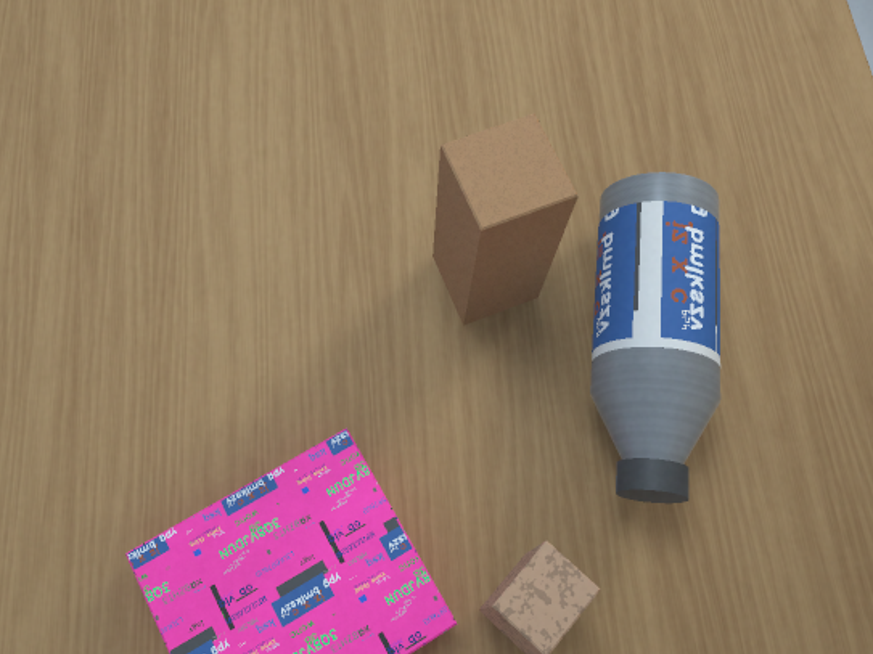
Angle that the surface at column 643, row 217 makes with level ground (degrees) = 28
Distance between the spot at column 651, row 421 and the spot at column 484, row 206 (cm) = 11.7
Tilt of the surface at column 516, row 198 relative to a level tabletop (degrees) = 0
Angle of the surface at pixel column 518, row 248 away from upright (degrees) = 0
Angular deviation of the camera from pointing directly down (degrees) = 20
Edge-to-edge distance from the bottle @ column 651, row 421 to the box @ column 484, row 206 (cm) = 2.3
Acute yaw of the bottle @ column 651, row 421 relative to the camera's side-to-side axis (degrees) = 83
